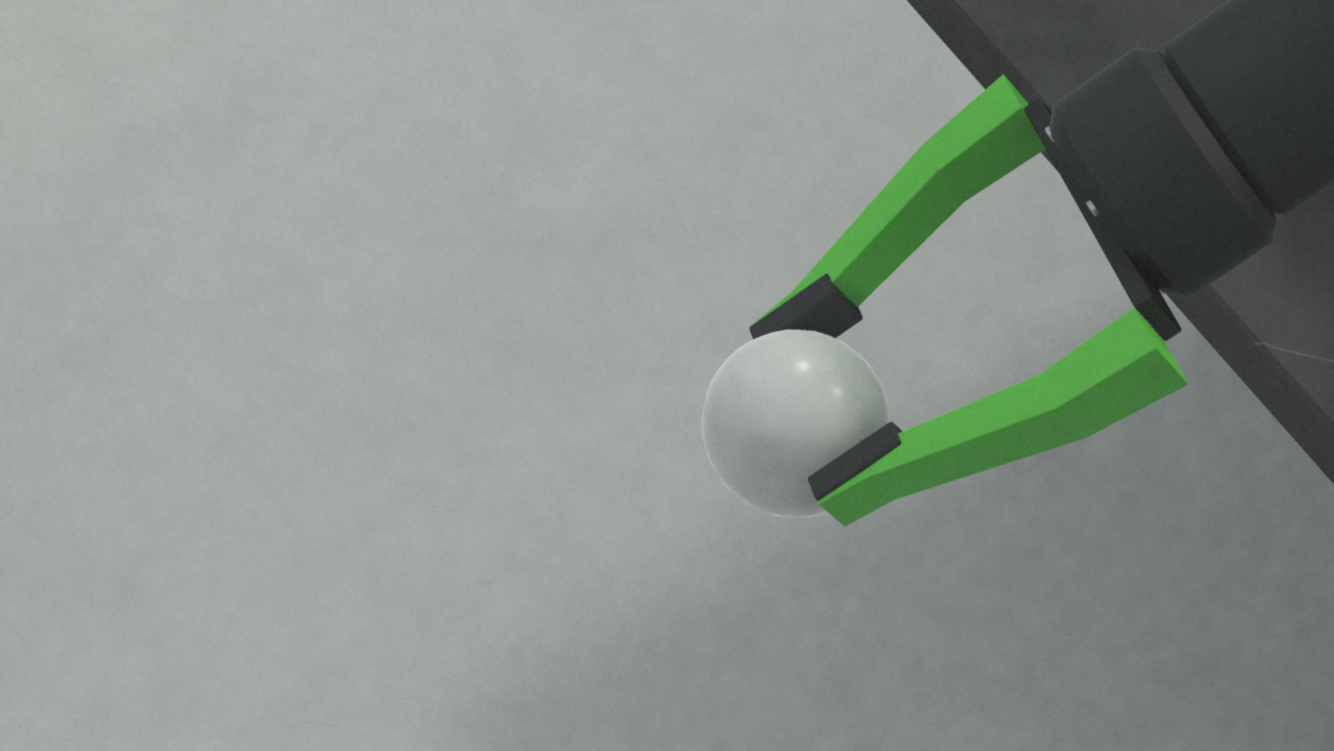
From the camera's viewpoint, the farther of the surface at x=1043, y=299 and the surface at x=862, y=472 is the surface at x=1043, y=299.
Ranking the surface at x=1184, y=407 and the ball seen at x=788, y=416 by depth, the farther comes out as the surface at x=1184, y=407.
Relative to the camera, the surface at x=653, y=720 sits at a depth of 1.6 m.
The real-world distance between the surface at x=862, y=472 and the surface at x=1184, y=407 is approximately 1.0 m.
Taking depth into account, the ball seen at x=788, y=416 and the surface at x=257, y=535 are 1.0 m apart.
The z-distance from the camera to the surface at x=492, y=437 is 1.7 m.
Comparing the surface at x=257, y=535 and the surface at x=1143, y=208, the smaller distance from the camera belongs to the surface at x=1143, y=208.
